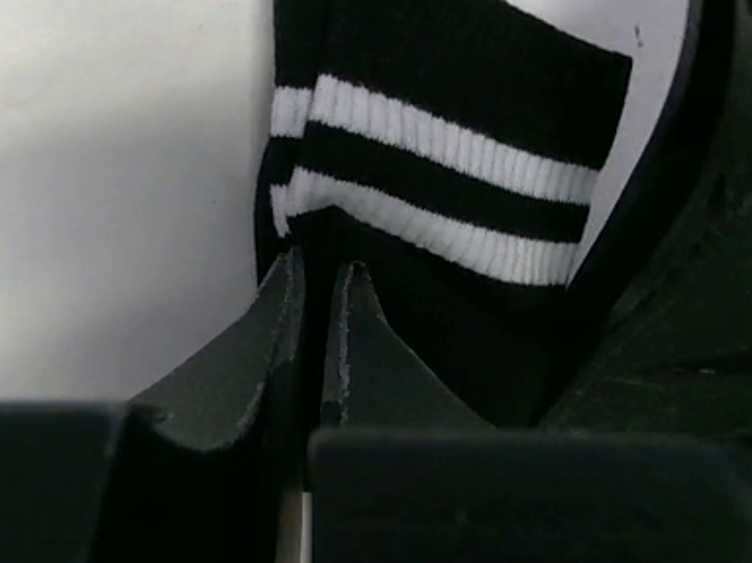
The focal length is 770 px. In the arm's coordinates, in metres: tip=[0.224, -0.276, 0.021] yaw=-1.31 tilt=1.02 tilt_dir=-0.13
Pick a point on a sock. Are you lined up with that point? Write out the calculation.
Sock: at (464, 120)
Where the gripper would land if lowered vertically: (295, 270)
Offset right in the image ≈ 0.028 m
Offset up in the image ≈ 0.033 m
Image right, in the arm's axes = (cos(yaw), sin(yaw)) = (cos(-1.31), sin(-1.31)) = (0.258, -0.966)
Image up, in the arm's axes = (-sin(yaw), cos(yaw)) = (0.966, 0.258)
Move = offset right * image right + offset up * image up = 0.028 * (0.258, -0.966) + 0.033 * (0.966, 0.258) = (0.039, -0.019) m
Target = tip + move = (0.224, -0.276) + (0.039, -0.019) = (0.263, -0.295) m
Distance to move = sqrt(0.039^2 + (-0.019)^2) = 0.043 m
Lined up (within 0.02 m)? 0.043 >= 0.02, so no
